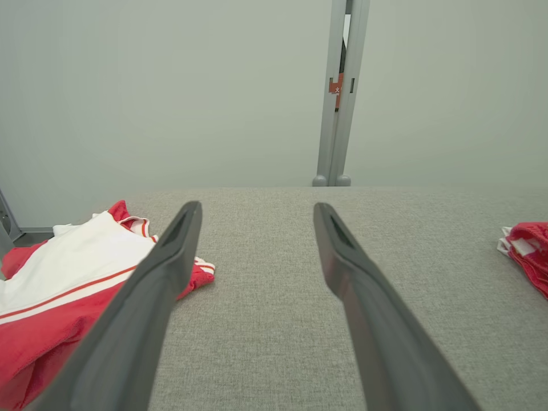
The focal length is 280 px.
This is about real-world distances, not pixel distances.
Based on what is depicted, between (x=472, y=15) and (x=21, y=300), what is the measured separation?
0.93m

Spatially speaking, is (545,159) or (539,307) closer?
(539,307)

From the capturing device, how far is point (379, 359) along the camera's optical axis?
59 millimetres

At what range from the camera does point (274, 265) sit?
0.944 ft

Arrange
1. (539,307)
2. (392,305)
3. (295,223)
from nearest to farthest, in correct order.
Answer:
(392,305) < (539,307) < (295,223)

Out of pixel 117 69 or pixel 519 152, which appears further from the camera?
pixel 519 152

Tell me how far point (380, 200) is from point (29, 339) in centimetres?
41.6

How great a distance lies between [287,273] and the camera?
280 mm

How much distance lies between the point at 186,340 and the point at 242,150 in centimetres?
58.9

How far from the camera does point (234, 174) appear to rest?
2.562 ft

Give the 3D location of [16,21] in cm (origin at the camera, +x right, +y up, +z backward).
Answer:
(-58.3, 42.0, -54.3)

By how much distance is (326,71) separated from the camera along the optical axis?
2.200ft

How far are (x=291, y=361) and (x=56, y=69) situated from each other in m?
0.80

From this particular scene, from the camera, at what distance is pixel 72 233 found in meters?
0.26

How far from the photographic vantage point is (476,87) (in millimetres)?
711

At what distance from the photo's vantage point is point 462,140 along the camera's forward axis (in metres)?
0.78

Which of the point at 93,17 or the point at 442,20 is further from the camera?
the point at 442,20

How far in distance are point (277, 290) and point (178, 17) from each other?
630 millimetres

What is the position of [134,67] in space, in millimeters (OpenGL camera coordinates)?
(-331, 331, -623)

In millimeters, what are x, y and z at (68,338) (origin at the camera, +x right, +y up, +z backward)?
(-141, -92, -177)

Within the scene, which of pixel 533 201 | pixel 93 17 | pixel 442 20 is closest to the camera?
pixel 533 201

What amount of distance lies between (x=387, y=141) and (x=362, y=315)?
0.78m

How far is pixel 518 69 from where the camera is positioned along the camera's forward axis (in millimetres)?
698
